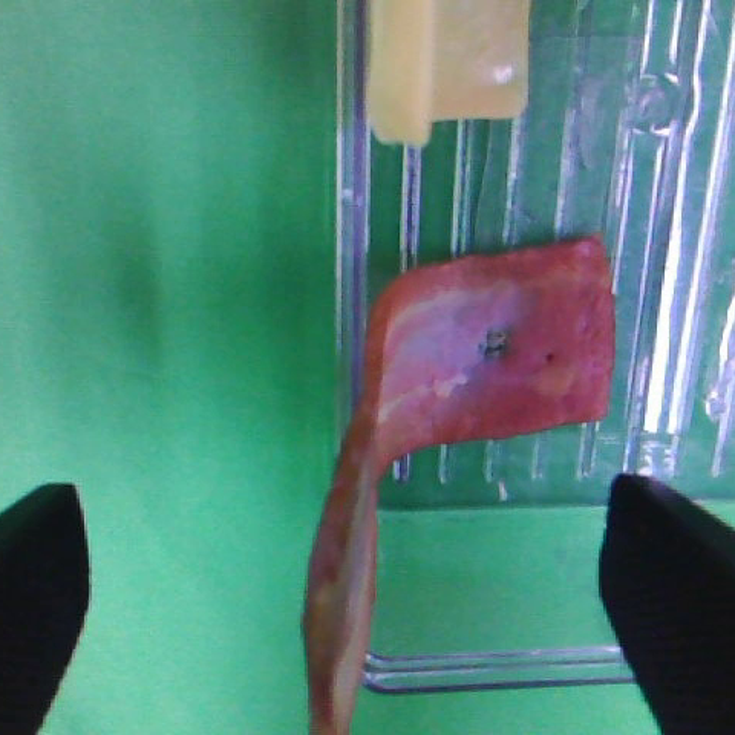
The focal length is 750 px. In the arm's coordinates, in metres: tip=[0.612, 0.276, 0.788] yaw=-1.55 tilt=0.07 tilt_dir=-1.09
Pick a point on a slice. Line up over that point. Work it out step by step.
Slice: at (490, 345)
Going straight down, the gripper lands at: (342, 531)
Error right in the image ≈ 0.036 m
Error up in the image ≈ 0.013 m
Image right, in the arm's axes = (cos(yaw), sin(yaw)) = (cos(-1.55), sin(-1.55)) = (0.021, -1.000)
Image up, in the arm's axes = (-sin(yaw), cos(yaw)) = (1.000, 0.021)
Move = error right × image right + error up × image up = 0.036 × (0.021, -1.000) + 0.013 × (1.000, 0.021) = (0.014, -0.036) m
Target = tip + move = (0.612, 0.276) + (0.014, -0.036) = (0.626, 0.240) m
Length of the move = √(0.014² + (-0.036)²) = 0.039 m
Lined up already (within 0.02 m)? 0.039 ≥ 0.02, so no
